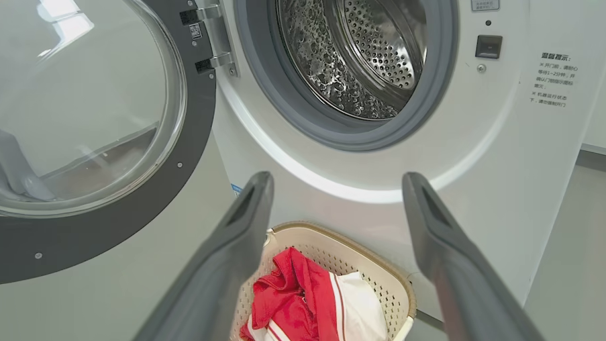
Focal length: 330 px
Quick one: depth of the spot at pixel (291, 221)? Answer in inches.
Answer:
23.8 in
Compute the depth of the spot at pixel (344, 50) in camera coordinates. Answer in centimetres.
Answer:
46.4 cm
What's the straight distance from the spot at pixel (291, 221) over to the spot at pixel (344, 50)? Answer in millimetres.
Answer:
307 mm
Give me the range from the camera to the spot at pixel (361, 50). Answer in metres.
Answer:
0.455 m
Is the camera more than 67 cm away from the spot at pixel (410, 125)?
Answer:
no
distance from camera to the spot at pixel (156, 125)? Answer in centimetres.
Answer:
50.2 cm
